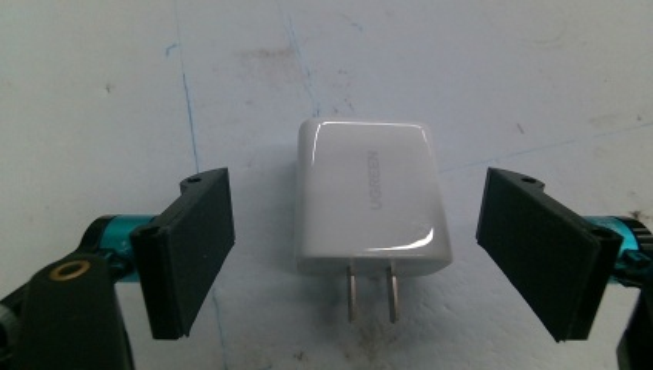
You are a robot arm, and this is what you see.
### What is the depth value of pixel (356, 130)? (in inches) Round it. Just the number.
4

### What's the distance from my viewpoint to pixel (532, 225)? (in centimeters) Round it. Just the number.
8

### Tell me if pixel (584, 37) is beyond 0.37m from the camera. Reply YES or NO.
NO

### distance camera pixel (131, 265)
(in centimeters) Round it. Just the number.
7

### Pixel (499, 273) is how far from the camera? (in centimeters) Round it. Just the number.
12

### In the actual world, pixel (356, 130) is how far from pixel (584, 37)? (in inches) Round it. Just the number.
7

